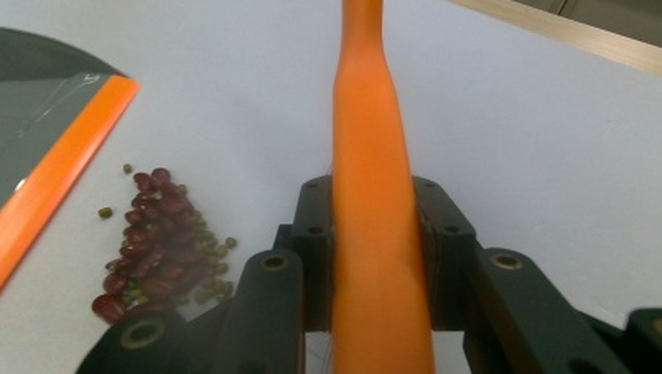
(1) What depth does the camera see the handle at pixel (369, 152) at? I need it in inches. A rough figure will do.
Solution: 4 in
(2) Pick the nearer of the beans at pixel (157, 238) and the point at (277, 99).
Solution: the beans at pixel (157, 238)
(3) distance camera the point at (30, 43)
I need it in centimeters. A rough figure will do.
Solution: 24 cm
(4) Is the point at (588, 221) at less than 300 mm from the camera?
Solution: yes
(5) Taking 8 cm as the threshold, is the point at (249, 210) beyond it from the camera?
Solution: yes
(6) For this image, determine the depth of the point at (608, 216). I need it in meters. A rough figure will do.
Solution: 0.18 m
